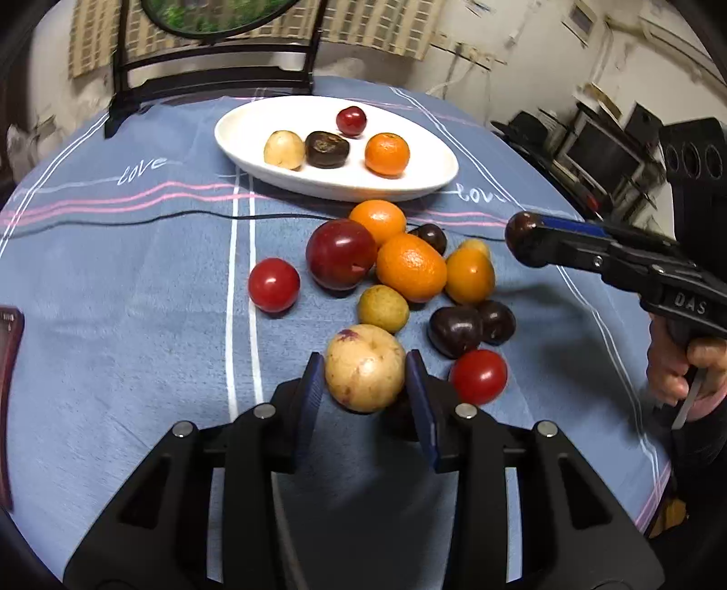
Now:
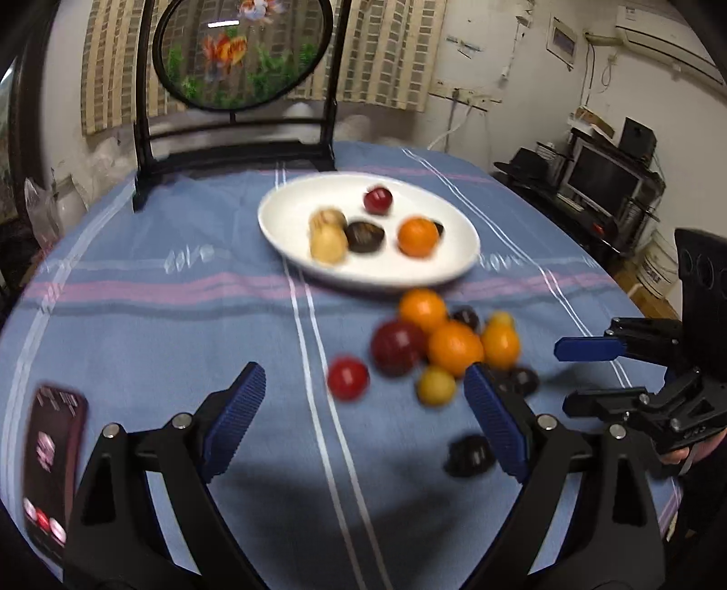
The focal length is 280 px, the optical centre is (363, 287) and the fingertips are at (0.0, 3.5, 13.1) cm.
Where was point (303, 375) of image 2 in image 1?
[226, 280]
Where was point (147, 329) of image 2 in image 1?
[86, 239]
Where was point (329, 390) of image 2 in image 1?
[250, 298]
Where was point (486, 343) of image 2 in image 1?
[451, 266]
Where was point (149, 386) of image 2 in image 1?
[76, 297]
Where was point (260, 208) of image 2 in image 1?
[220, 120]
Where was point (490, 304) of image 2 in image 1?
[463, 232]
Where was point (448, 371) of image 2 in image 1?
[400, 292]
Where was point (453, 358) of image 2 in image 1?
[406, 272]
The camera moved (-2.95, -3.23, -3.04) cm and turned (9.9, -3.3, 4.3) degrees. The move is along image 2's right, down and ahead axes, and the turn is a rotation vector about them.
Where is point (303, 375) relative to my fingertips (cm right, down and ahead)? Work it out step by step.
In image 1: (226, 280)
Lens distortion: too large to triangulate
Depth by eye ~ 18.2 cm
Right of the camera ~ -4.1 cm
Down from the camera ~ 6.0 cm
From the fingertips = (right, down, depth) - fingertips = (-4.1, 6.0, 18.2) - (0.0, 3.5, 13.1) = (-4.1, 2.5, 5.1) cm
Between the fingers? no
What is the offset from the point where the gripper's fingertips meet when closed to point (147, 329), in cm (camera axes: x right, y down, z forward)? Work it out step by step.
In image 1: (86, 239)
Lens distortion: too large to triangulate
Depth by eye ~ 17.9 cm
Right of the camera ~ -17.9 cm
Down from the camera ~ 3.4 cm
From the fingertips = (right, down, depth) - fingertips = (-17.9, 3.4, 17.9) - (0.0, 3.5, 13.1) = (-17.9, -0.1, 4.8) cm
Between the fingers? no
